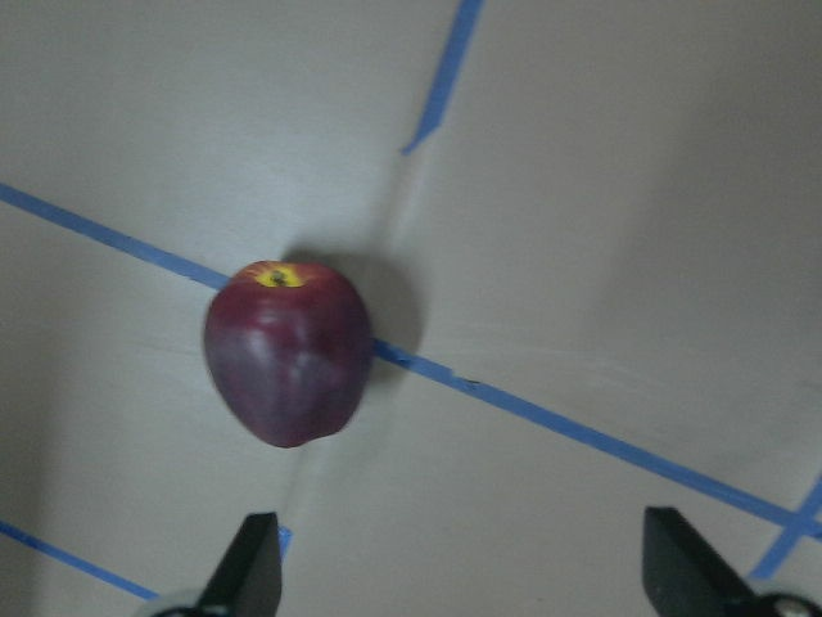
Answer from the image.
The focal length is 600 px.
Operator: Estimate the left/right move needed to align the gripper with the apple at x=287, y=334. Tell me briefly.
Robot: For the apple at x=287, y=334: 6.7 cm left.
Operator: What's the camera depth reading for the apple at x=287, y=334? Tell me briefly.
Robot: Approximately 25.8 cm.
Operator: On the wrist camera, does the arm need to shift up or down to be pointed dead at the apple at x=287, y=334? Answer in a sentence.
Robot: The answer is up.
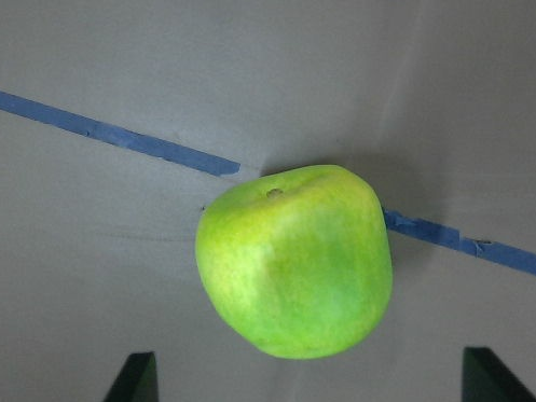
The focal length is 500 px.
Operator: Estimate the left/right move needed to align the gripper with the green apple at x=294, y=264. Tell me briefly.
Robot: For the green apple at x=294, y=264: 0.3 cm left.
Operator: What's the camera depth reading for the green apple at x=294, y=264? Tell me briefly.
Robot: Approximately 18.2 cm.
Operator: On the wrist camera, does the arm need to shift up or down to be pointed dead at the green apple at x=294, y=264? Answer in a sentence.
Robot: The answer is up.
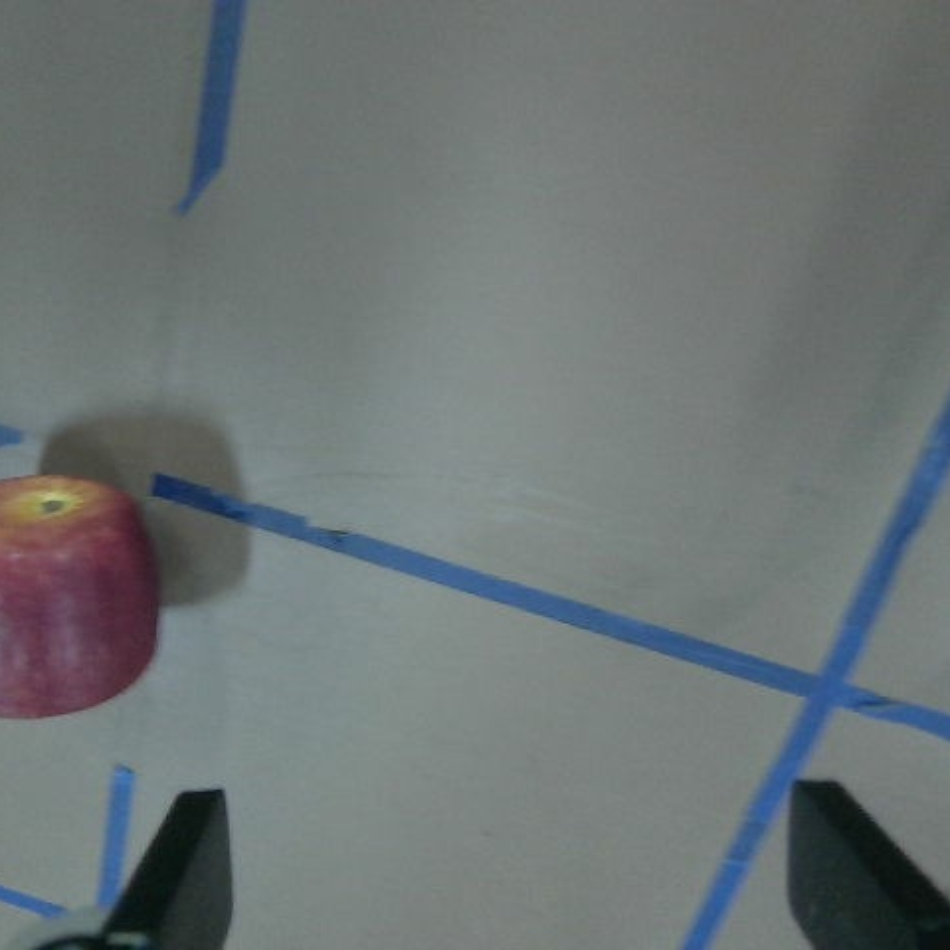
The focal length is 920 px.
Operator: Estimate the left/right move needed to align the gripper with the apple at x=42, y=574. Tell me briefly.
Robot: For the apple at x=42, y=574: 13.4 cm left.
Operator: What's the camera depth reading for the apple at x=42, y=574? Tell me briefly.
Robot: Approximately 28.5 cm.
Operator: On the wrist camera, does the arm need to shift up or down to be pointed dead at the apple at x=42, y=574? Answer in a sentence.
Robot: The answer is up.
